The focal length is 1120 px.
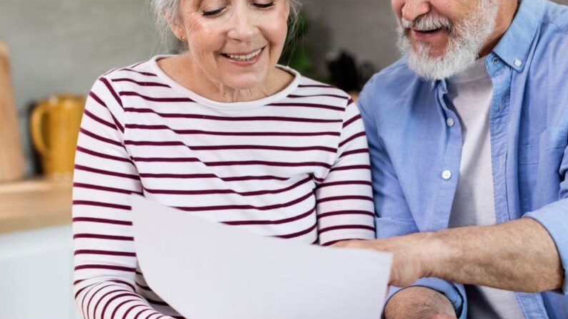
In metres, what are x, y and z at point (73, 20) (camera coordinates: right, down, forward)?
(-0.64, -0.42, 3.41)

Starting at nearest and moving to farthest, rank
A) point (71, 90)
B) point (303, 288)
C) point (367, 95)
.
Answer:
point (303, 288)
point (367, 95)
point (71, 90)

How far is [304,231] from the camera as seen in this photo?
5.59 ft

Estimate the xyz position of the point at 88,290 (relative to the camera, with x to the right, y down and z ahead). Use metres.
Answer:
(-0.28, 0.18, 1.58)

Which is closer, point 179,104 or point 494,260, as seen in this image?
point 494,260

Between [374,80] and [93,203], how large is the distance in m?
0.56

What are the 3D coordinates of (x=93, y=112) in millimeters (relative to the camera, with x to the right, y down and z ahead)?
(-287, -71, 1687)

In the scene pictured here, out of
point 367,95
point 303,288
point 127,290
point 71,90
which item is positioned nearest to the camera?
point 303,288

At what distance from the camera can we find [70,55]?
3.42m

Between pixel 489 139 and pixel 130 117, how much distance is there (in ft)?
1.85

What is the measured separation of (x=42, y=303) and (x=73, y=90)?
0.95 metres

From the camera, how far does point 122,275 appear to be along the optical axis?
163cm

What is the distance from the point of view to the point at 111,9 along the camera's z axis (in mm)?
3546

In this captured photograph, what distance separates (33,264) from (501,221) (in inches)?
51.2

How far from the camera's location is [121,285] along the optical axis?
1.60 m

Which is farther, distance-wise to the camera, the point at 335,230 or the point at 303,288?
the point at 335,230

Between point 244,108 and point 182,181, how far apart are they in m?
0.15

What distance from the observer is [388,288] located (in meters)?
1.68

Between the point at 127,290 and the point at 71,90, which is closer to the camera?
the point at 127,290

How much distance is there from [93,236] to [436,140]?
1.87ft

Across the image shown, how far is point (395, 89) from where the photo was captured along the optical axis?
1.87 m

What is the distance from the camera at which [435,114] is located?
5.96ft

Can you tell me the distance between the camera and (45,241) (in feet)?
8.84
